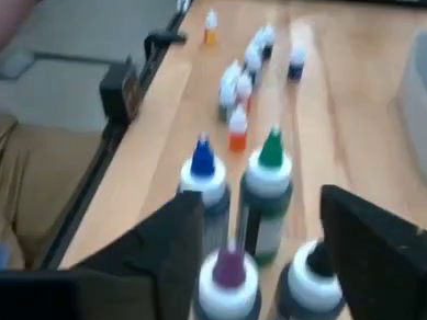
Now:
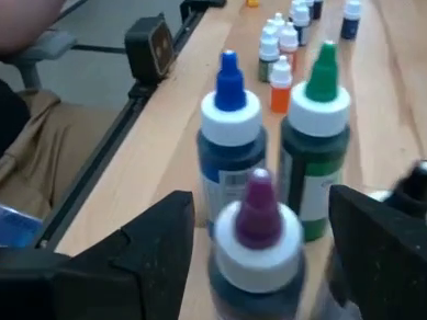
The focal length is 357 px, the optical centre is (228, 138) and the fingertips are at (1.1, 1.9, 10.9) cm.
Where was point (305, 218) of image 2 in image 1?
[259, 251]
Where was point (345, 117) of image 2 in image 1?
[288, 179]
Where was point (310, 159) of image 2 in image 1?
[262, 212]
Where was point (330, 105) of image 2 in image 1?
[277, 174]
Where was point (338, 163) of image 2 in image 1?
[284, 212]
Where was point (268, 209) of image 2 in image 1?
[236, 268]
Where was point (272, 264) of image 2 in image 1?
[237, 305]
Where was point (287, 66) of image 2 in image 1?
[242, 115]
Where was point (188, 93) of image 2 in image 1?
[156, 133]
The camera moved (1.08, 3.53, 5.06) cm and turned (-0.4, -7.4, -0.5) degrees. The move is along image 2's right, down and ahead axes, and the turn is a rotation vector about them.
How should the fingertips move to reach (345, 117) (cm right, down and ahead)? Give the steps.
In image 1: (288, 179)
Lens distortion: small
With the camera's turn undone = (288, 179) rotated by (0.4, 7.4, 0.5) degrees = (336, 178)
Shift in y = 178 − 117 = 61 px
Pixels from centre = 178 − 138 = 40 px
Depth = (focal length × move down − pixels from centre × move ahead) ÷ shift = (357 × 3.53 − 40 × 5.06) ÷ 61 = (1260.21 − 202.4) ÷ 61 = 1057.81 ÷ 61 = 17.3 cm
Right of the camera = (x − centre x) × depth ÷ focal length = (345 − 228) × 17.3 ÷ 357 = 5.7 cm
Down from the camera = (y − centre y) × depth ÷ focal length = (117 − 138) × 17.3 ÷ 357 = -1.0 cm
From the fingertips = (right, down, depth) − fingertips = (5.7, -1.0, 17.3) − (1.1, 1.9, 10.9) = (4.6, -2.9, 6.4) cm
Would the fingertips close on that exact spot? no
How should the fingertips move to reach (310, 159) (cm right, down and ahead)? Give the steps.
In image 1: (262, 212)
Lens distortion: small
With the camera's turn undone = (262, 212) rotated by (0.4, 7.4, 0.5) degrees = (309, 211)
Shift in y = 211 − 159 = 52 px
Pixels from centre = 211 − 138 = 73 px
Depth = (focal length × move down − pixels from centre × move ahead) ÷ shift = (357 × 3.53 − 73 × 5.06) ÷ 52 = (1260.21 − 369.38) ÷ 52 = 890.83 ÷ 52 = 17.1 cm
Right of the camera = (x − centre x) × depth ÷ focal length = (310 − 228) × 17.1 ÷ 357 = 3.9 cm
Down from the camera = (y − centre y) × depth ÷ focal length = (159 − 138) × 17.1 ÷ 357 = 1.0 cm
From the fingertips = (right, down, depth) − fingertips = (3.9, 1.0, 17.1) − (1.1, 1.9, 10.9) = (2.8, -0.9, 6.2) cm
Would the fingertips close on that exact spot? no
